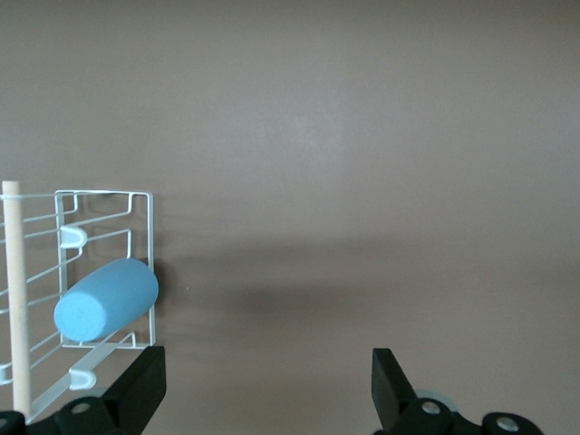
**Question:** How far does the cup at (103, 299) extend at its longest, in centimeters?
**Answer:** Around 13.5 centimeters long.

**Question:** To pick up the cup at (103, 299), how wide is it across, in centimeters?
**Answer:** That'd be about 7.0 centimeters.

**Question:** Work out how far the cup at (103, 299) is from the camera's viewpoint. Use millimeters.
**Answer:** Somewhere near 361 millimeters.

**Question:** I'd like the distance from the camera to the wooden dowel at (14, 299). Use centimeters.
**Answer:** 33.3 centimeters, roughly.

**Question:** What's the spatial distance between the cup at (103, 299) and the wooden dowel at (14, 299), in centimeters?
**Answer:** That's roughly 7.7 centimeters.

